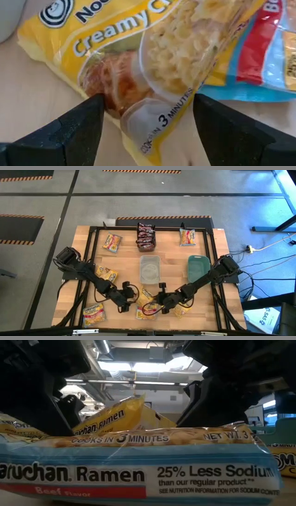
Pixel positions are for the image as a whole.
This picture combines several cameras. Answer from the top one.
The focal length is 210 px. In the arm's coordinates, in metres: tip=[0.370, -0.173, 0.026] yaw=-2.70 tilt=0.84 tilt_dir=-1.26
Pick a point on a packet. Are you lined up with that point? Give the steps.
Packet: at (143, 130)
Going straight down, the gripper lands at: (148, 101)
Gap right in the picture ~ -0.003 m
Gap up in the picture ~ -0.015 m
Picture right, in the arm's axes = (cos(yaw), sin(yaw)) = (cos(-2.70), sin(-2.70)) = (-0.904, -0.427)
Picture up, in the arm's axes = (-sin(yaw), cos(yaw)) = (0.427, -0.904)
Move = gap right * picture right + gap up * picture up = -0.003 * (-0.904, -0.427) + (-0.015) * (0.427, -0.904) = (-0.004, 0.015) m
Goal = tip + move = (0.370, -0.173) + (-0.004, 0.015) = (0.366, -0.158) m
Distance to move = sqrt((-0.004)**2 + 0.015**2) = 0.016 m
Lined up (within 0.02 m)? 0.016 < 0.02, so yes
